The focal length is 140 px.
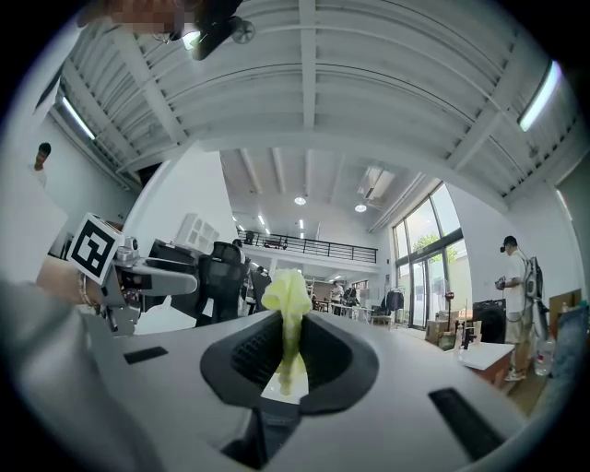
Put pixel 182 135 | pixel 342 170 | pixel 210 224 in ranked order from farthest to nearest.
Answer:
pixel 342 170 > pixel 210 224 > pixel 182 135

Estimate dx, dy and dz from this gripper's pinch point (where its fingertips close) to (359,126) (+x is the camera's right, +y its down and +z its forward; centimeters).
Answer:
(71.5, -132.1, 109.8)

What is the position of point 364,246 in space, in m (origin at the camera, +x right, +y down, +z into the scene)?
(3.548, 0.284, 6.675)

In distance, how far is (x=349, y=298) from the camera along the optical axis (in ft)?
8.238

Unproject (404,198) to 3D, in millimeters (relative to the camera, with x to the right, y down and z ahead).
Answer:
(4157, -1619, 4386)

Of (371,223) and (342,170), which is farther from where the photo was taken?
(371,223)

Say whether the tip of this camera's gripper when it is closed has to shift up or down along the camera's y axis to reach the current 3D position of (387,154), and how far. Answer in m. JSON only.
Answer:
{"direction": "up", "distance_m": 1.012}

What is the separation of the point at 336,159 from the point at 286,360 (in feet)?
19.349

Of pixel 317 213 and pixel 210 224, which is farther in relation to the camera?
pixel 317 213

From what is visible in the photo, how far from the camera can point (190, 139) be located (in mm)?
1389

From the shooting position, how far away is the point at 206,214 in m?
2.806

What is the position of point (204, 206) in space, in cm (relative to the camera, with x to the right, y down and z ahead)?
(-196.8, -75.9, 265.4)

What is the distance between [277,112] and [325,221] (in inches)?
237.58

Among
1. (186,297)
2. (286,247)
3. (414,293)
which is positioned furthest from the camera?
(286,247)

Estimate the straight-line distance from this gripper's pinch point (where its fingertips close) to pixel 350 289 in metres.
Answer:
2.966

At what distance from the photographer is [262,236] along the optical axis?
7.084 metres

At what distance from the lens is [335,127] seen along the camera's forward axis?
48.02 inches

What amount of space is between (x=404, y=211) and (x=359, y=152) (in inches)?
196.97

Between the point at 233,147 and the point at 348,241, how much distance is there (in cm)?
645.9

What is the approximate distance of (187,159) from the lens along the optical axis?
1.374 m

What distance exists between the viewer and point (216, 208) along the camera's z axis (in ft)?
10.381

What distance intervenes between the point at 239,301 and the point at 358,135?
2022 mm

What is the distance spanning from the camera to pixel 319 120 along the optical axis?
124.0cm

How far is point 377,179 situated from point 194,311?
232.97 inches

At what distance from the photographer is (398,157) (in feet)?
3.967

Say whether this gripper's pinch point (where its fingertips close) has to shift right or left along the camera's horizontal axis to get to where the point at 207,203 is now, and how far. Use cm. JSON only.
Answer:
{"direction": "left", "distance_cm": 195.0}

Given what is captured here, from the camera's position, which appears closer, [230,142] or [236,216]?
[230,142]
